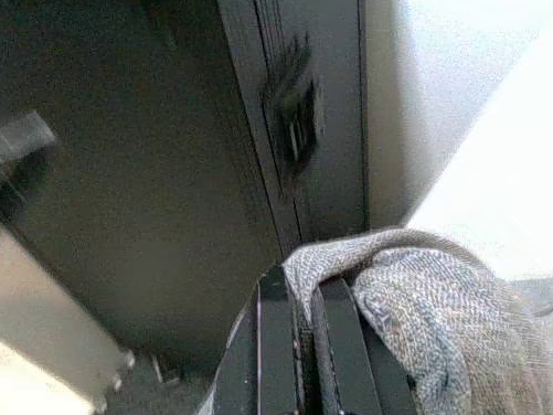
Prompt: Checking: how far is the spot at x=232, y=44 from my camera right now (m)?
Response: Estimated at 0.287 metres.

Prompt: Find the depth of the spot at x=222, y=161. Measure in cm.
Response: Estimated at 36.1 centimetres.

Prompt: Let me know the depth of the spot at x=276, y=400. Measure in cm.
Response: Estimated at 6.8 centimetres.

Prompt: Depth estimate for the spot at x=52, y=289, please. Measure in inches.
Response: 28.8 inches from the camera.

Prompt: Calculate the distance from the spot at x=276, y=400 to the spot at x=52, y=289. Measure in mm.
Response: ~771 millimetres

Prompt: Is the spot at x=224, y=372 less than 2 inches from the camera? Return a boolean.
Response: false

